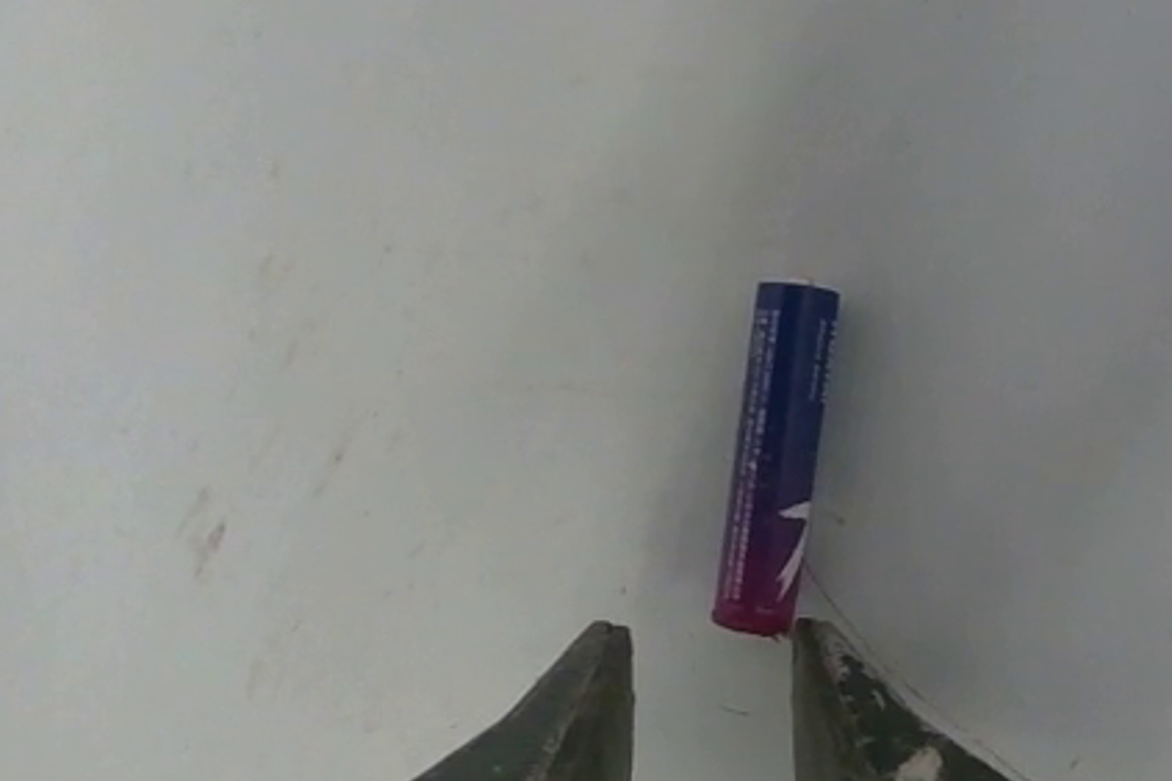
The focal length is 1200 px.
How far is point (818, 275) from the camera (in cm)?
15.0
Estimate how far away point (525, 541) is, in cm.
16.9
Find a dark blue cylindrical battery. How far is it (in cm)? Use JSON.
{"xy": [768, 519], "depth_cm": 14.6}
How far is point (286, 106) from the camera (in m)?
0.186
